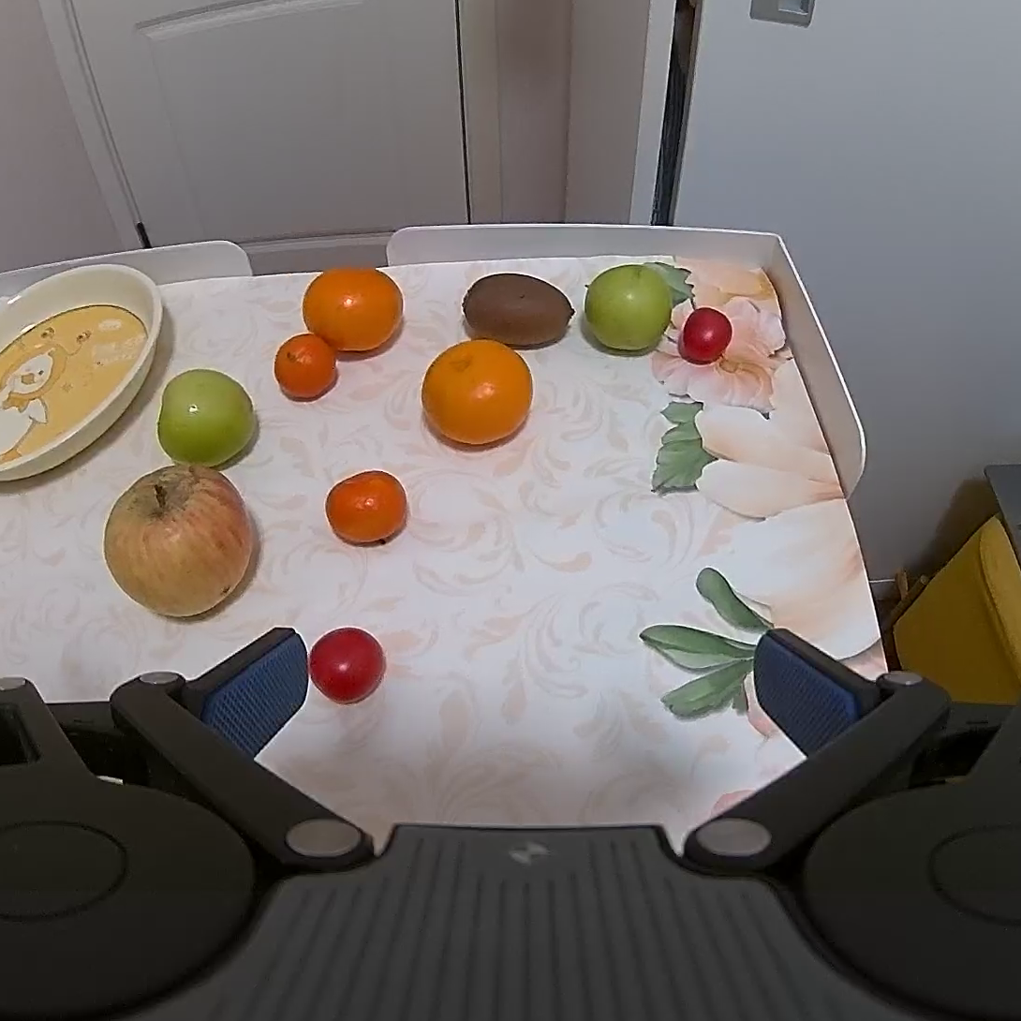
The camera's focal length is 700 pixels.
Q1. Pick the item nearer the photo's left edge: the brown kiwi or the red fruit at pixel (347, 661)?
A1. The red fruit

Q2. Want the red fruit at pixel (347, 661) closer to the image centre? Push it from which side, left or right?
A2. Left

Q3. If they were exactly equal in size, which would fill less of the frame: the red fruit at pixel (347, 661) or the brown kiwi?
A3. The brown kiwi

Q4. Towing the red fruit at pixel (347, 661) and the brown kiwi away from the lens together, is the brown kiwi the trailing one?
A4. No

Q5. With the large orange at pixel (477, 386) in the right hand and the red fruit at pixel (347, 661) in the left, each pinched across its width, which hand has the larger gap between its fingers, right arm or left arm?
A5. Right arm

